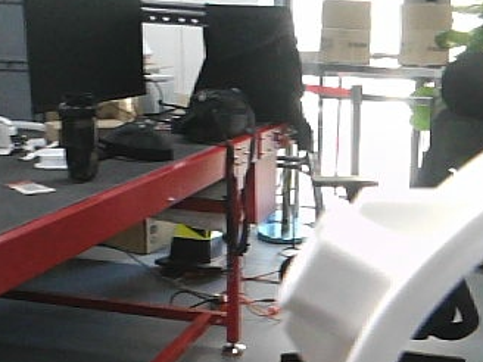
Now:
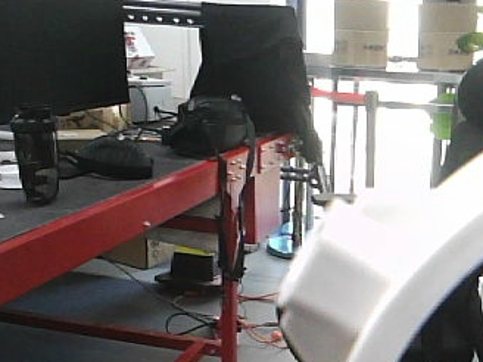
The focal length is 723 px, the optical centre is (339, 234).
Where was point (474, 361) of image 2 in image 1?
[456, 318]
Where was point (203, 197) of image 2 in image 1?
[214, 179]
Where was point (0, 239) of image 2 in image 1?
[58, 207]
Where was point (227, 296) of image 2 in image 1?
[233, 269]
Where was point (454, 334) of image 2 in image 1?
hidden
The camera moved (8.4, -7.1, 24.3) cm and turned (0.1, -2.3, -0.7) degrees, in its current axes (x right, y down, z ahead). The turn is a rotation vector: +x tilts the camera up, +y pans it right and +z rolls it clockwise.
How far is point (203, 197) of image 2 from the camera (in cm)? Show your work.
Same point in image 1: (214, 179)
Lens distortion: small
Corrected for the turn = (214, 179) rotated by (-0.1, 2.3, 0.7) degrees = (244, 179)
Shift in x = 244 - 203 = 41 px
Pixels from centre = 244 - 339 = -95 px
Depth = (focal length * move right - pixels from centre * move ahead) / shift = (723 * 8.4 - (-95) * 24.3) / 41 = (6073.2 - (-2308.5)) / 41 = 8381.7 / 41 = 204.4 cm
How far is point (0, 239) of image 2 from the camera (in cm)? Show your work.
Same point in image 1: (58, 207)
Lens distortion: small
Corrected for the turn = (58, 207) rotated by (-0.1, 2.3, 0.7) degrees = (91, 205)
Shift in x = 91 - 0 = 91 px
Pixels from centre = 91 - 339 = -248 px
Depth = (focal length * move right - pixels from centre * move ahead) / shift = (723 * 8.4 - (-248) * 24.3) / 91 = (6073.2 - (-6026.4)) / 91 = 12099.6 / 91 = 133.0 cm
